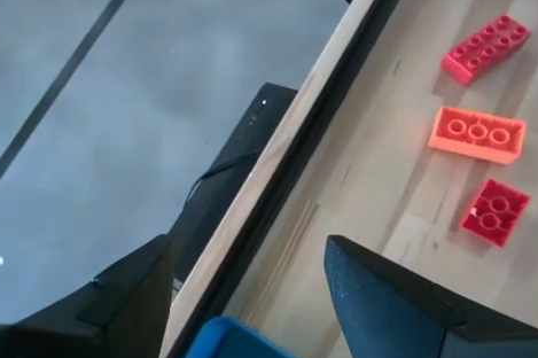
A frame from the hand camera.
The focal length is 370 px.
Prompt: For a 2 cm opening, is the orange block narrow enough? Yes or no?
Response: No.

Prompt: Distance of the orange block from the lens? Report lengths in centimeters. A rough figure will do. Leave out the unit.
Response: 31

